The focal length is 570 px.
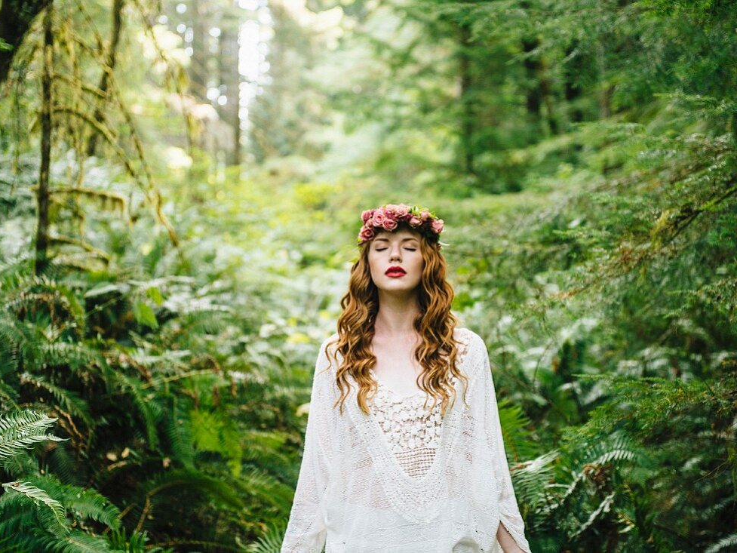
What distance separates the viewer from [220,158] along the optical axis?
35.8 ft

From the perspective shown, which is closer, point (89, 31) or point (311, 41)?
point (89, 31)

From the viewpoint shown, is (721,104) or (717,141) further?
(717,141)

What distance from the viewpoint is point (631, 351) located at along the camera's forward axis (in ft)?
16.4

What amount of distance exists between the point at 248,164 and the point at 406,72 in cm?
767

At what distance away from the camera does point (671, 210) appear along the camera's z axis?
3.05m

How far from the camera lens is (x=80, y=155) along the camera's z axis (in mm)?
4378

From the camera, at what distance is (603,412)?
283 centimetres

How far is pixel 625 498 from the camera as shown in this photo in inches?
138

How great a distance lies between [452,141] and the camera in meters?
11.1

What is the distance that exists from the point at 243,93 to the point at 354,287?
13472 millimetres

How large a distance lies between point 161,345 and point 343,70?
848cm

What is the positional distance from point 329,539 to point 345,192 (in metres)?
8.88

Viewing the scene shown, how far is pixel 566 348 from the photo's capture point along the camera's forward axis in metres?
5.07

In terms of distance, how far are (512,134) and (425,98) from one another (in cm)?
172

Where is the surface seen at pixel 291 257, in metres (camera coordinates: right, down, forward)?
(-1.31, -0.32, 9.69)

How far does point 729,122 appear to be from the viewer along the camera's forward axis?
309 centimetres

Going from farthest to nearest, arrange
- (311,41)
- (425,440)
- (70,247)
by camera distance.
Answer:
(311,41)
(70,247)
(425,440)

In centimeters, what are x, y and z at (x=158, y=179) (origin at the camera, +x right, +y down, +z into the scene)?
(-315, -146, 850)

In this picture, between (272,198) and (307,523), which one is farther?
(272,198)

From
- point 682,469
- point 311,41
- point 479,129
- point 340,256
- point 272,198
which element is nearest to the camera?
point 682,469

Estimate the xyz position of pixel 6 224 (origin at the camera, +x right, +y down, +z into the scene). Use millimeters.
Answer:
(-3329, -478, 5186)

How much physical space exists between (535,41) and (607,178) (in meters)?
5.08
